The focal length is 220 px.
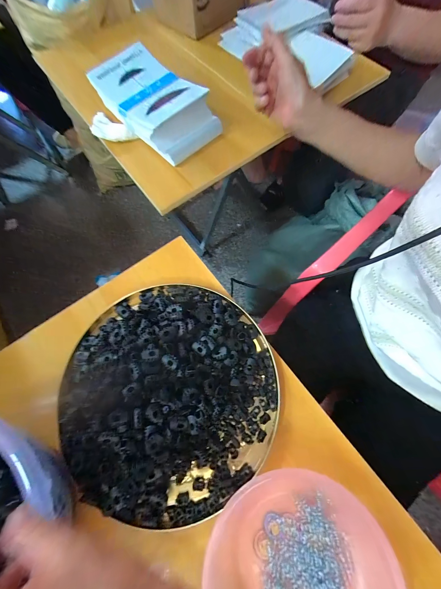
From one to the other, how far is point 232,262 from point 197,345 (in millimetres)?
701

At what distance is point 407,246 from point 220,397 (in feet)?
0.838

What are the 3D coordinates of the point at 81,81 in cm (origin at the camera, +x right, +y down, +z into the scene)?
(-34.4, -52.7, 54.2)

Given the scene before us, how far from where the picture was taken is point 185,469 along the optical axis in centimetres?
27.4

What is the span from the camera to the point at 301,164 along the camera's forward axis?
2.894 feet

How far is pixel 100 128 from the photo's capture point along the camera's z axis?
1.364 ft

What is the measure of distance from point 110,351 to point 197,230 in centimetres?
83.0

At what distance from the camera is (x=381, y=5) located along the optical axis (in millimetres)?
445

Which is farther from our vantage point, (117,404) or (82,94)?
(82,94)

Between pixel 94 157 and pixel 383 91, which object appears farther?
pixel 94 157

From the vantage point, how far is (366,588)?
0.226 metres

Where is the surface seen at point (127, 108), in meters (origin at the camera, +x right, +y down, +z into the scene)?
(-0.154, -0.308, 0.364)

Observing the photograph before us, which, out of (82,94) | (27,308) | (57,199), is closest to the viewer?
(82,94)

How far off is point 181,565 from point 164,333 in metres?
0.266

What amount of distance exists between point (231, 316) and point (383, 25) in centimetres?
70.1

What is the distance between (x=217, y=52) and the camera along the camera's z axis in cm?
52.6

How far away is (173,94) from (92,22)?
0.349 meters

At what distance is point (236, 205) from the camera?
101.3 centimetres

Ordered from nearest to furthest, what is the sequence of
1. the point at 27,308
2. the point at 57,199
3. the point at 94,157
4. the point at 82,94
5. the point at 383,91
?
the point at 82,94 < the point at 383,91 < the point at 94,157 < the point at 27,308 < the point at 57,199

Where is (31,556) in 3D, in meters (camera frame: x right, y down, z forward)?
(-0.113, 0.157, 0.131)

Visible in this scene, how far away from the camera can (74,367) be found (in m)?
0.311

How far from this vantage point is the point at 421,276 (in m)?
0.212

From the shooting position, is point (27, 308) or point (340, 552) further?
point (27, 308)
